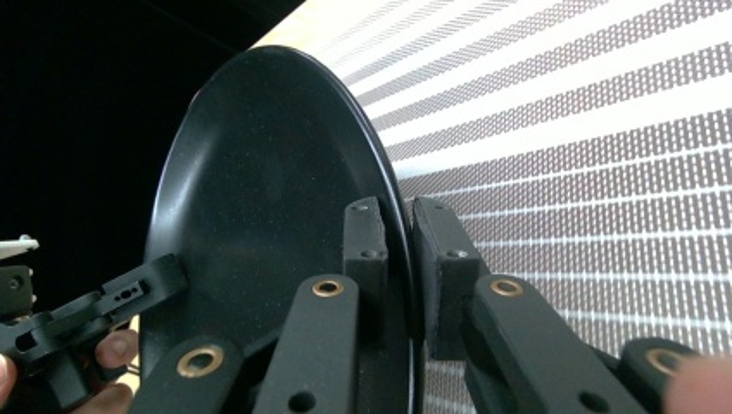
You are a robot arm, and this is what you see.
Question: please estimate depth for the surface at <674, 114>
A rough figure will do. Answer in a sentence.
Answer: In this image, the depth of the surface at <674, 114> is roughly 0.12 m.

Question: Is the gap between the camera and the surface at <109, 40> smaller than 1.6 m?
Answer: Yes

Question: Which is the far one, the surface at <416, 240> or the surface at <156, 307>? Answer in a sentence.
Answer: Comparing the surface at <156, 307> and the surface at <416, 240>, the more distant object is the surface at <156, 307>.

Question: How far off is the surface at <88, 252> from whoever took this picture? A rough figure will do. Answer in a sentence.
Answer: From the lens, the surface at <88, 252> is about 1.04 m away.

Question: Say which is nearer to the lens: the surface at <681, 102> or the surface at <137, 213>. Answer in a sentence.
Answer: In the comparison between the surface at <681, 102> and the surface at <137, 213>, the closer to the camera is the surface at <681, 102>.

